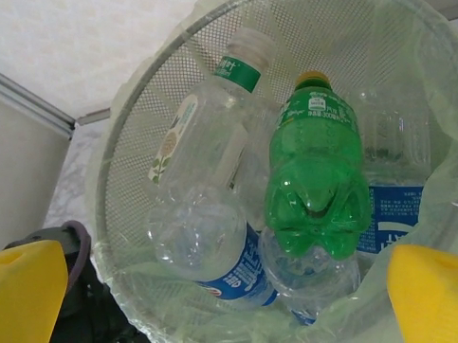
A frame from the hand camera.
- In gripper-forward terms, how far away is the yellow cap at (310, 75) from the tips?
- 232 mm.
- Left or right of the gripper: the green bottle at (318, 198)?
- Right.
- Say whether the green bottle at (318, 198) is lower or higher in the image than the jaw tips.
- Higher.
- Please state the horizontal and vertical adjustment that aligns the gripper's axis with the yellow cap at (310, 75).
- 69 mm to the right; 26 mm down.
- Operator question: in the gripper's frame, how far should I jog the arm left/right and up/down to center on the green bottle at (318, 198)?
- 48 mm to the right; 48 mm down.
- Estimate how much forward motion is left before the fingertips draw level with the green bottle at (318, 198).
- 91 mm.
